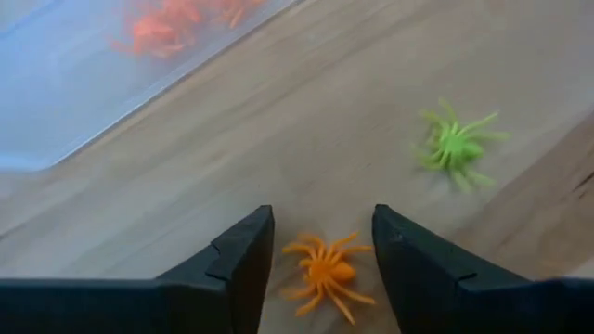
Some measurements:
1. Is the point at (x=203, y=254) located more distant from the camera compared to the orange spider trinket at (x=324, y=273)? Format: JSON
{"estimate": false}
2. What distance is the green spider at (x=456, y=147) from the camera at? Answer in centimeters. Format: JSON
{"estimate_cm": 11}
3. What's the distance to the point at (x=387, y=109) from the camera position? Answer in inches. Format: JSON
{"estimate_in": 5}
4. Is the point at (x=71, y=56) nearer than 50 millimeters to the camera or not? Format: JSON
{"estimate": false}
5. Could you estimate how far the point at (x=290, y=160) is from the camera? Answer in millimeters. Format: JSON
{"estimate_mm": 117}
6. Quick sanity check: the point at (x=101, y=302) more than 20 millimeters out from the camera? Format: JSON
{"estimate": true}
